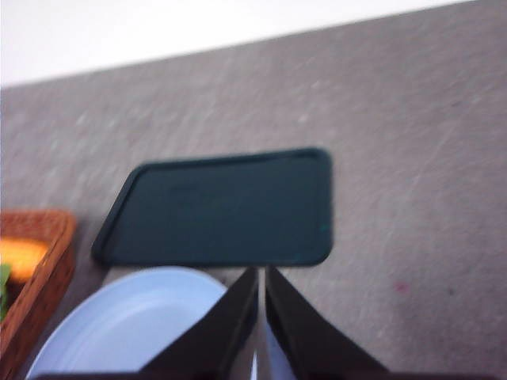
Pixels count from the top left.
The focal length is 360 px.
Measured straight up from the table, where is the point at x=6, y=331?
approx. 0.056m
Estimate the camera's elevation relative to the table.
approx. 0.294m
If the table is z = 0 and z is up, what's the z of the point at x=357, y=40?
approx. 0.000m
